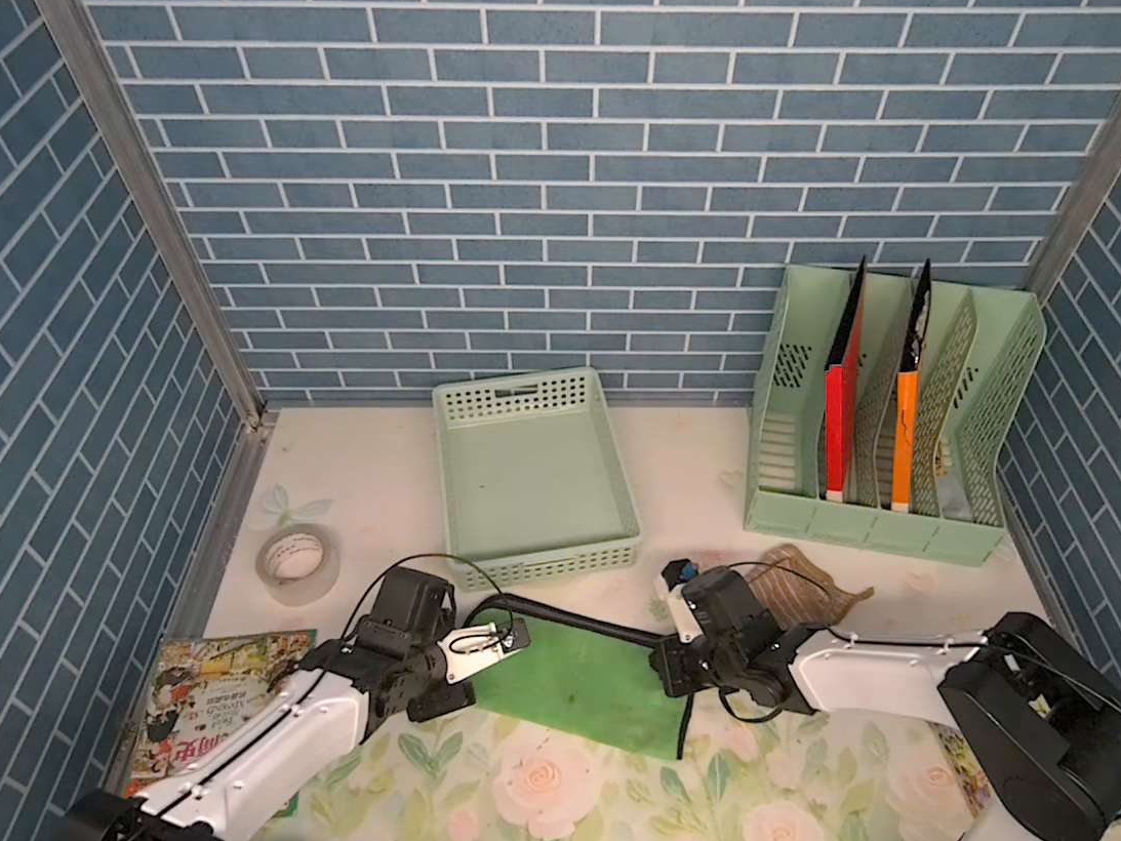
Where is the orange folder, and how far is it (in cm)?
(910, 374), 84.9 cm
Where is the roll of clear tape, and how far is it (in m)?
(299, 565), 1.030 m
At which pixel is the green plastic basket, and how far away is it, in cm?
(533, 487), 112.7 cm
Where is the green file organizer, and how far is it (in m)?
(898, 399), 0.864 m
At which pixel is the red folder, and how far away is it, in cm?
(839, 384), 88.0 cm
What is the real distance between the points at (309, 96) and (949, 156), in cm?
78.6
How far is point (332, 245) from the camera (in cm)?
104.8
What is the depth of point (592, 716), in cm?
89.1
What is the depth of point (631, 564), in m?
1.022
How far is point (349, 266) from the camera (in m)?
1.066
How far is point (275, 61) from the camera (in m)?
0.861
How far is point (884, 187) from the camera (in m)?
0.979
